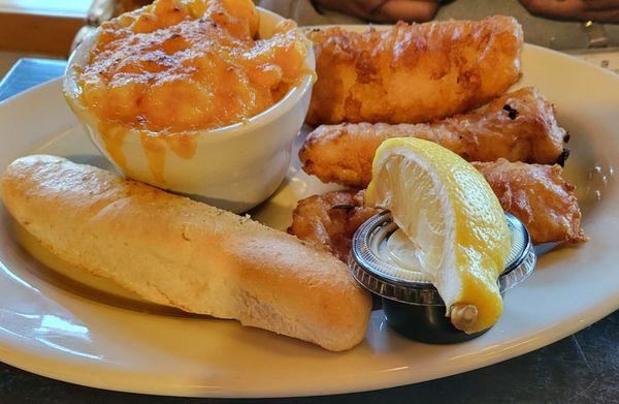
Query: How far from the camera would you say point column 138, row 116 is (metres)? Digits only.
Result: 0.403
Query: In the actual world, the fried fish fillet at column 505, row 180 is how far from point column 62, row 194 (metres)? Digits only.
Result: 0.192
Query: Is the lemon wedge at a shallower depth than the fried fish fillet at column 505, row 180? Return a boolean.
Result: true
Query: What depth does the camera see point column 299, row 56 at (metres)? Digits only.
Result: 0.434
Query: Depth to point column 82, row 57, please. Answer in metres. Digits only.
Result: 0.435
